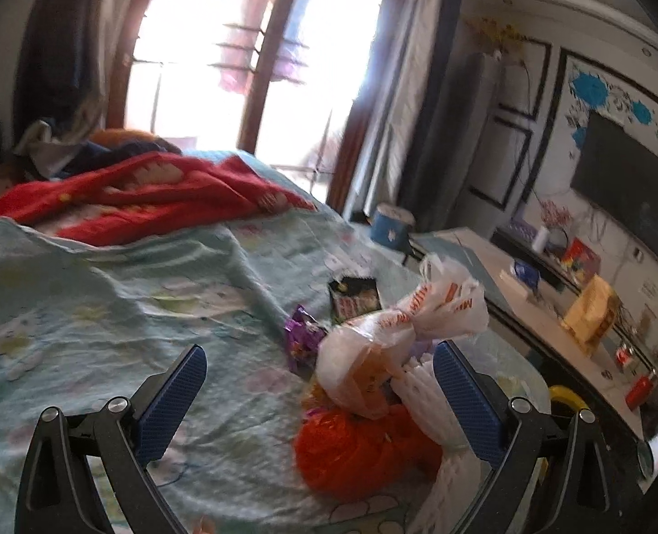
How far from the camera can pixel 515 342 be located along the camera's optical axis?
2.413 ft

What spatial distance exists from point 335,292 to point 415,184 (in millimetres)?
2171

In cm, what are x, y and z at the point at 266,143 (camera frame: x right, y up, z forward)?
(-38.3, 78.0, 161.0)

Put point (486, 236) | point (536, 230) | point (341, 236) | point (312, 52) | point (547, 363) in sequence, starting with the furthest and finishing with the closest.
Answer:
point (486, 236) → point (536, 230) → point (312, 52) → point (547, 363) → point (341, 236)

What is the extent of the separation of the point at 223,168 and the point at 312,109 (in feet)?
4.715

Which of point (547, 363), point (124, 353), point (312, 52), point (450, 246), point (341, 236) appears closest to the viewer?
point (124, 353)

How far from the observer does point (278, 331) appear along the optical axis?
0.864ft

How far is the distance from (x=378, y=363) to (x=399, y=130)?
189.6cm

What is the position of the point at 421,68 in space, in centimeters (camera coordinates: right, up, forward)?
(63.4, 132.2, 144.2)

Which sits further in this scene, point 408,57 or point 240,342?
point 408,57

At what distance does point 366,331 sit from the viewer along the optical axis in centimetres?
16.1

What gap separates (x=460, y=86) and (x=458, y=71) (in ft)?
0.466

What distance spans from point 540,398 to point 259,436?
356 millimetres

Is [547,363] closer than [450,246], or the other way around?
[547,363]

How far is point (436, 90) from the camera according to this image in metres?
1.710

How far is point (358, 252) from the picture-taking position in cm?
45.1

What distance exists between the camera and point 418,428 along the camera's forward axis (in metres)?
0.153

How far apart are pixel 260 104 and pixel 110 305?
151.2cm

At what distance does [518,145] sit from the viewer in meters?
1.823

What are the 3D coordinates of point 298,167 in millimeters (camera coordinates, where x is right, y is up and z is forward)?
(-207, 695, 1858)

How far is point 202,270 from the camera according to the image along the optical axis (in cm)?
30.5

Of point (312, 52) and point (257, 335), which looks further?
point (312, 52)

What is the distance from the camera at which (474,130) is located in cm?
183.6
